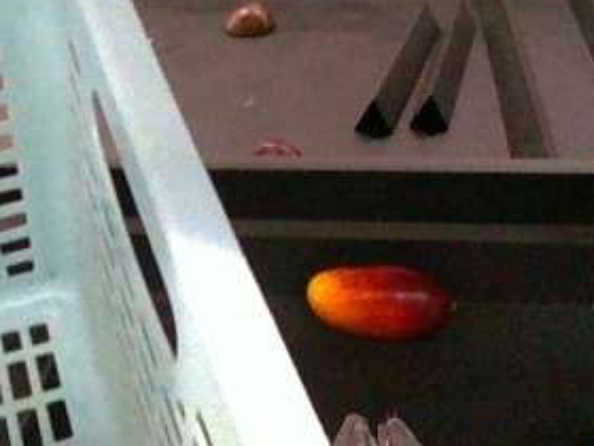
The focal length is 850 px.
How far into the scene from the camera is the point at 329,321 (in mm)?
739

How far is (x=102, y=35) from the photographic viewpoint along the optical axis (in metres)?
0.274

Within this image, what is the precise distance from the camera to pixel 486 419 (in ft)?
2.160

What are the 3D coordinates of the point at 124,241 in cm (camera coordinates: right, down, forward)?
(-6.2, 0.7, 30.2)

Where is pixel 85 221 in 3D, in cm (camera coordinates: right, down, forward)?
(-9.3, 0.0, 37.4)

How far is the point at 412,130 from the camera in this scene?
3.431 feet

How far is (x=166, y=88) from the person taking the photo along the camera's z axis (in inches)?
10.36

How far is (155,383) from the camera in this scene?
28.1 cm

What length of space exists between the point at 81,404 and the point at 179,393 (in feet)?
0.563

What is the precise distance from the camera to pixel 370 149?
3.313 ft

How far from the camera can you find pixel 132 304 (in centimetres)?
30.0

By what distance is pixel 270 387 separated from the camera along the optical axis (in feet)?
0.609

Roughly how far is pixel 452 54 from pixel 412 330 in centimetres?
57.2

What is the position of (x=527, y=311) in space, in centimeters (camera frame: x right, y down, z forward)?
(20.8, 8.0, 75.9)

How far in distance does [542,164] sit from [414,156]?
0.656 feet

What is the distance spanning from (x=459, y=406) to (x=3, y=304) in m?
0.383
